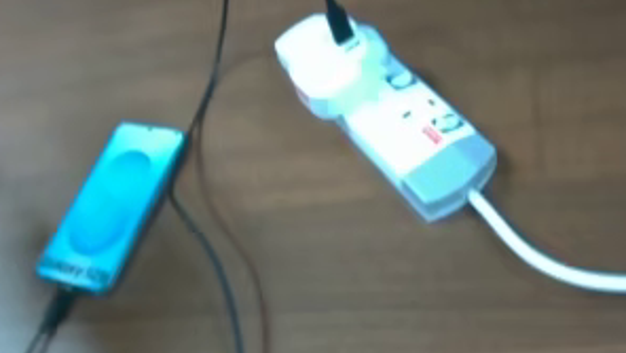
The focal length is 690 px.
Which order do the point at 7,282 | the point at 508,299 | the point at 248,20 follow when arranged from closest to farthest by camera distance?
1. the point at 508,299
2. the point at 7,282
3. the point at 248,20

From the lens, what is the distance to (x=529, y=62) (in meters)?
0.520

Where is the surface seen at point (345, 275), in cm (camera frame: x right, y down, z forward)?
(2.2, 6.6, 45.4)

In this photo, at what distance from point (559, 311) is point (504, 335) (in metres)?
0.036

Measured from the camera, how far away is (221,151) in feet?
1.779

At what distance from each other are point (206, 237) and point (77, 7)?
1.099 feet

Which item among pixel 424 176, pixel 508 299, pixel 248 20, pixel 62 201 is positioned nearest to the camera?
pixel 508 299

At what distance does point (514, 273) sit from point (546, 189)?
6.7 cm

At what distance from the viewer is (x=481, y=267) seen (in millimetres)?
433

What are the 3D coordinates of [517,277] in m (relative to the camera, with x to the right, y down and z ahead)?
(0.127, 0.063, 0.424)

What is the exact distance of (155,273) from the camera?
491 mm

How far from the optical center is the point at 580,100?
1.603ft

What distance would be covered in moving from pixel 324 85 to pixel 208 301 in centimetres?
17.0

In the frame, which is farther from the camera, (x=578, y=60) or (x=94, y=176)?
(x=94, y=176)

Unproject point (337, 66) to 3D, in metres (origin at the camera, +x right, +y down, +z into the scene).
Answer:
(0.017, -0.077, 0.485)

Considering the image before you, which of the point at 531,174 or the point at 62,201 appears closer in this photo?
the point at 531,174

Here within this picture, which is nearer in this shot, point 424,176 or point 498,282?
point 498,282

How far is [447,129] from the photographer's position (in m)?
0.471

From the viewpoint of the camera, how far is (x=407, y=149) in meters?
0.470

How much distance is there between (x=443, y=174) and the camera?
1.481 ft

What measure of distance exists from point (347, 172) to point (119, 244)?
0.575ft

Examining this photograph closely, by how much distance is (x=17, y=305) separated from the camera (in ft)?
1.655

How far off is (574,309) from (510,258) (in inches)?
1.94
